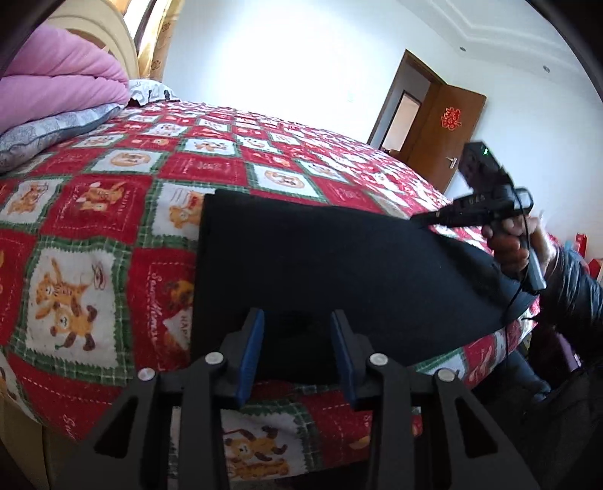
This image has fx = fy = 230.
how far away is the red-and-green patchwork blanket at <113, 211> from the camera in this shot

Estimated at 13.6 cm.

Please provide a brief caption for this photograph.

Dark cloth on a patterned bed

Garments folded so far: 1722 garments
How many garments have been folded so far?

1722 garments

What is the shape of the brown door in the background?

The brown door is rectangular.

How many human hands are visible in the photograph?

One hand

